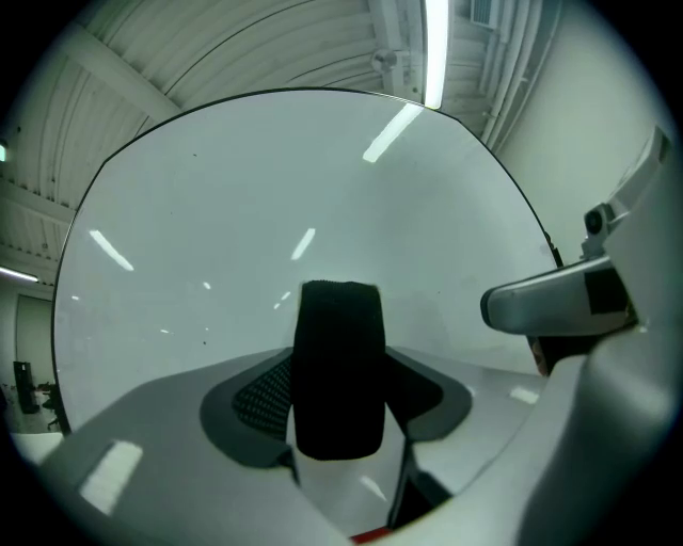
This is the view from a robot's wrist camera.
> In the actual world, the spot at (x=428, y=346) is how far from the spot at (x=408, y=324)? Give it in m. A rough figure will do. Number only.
0.03
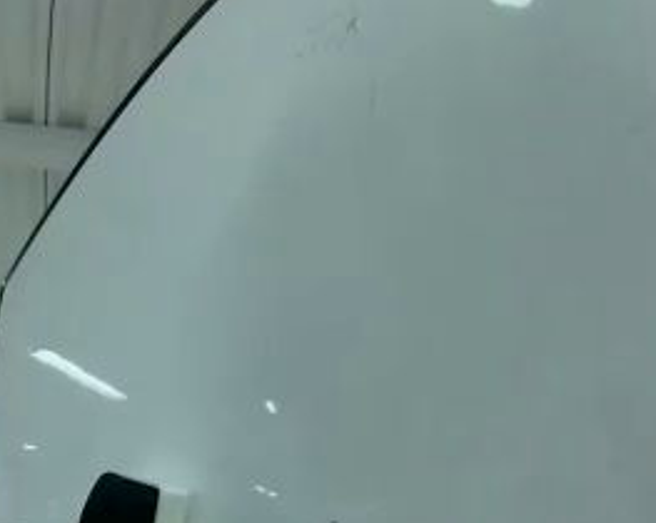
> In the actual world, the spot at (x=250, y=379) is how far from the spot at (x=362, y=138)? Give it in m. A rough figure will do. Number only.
0.12
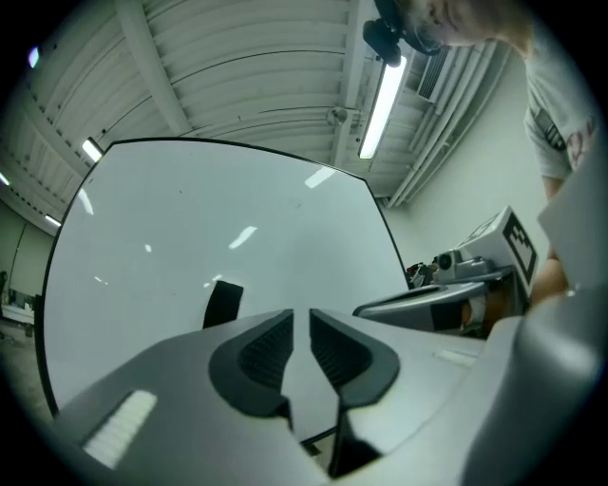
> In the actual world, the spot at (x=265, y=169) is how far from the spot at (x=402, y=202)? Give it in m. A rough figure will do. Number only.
2.87
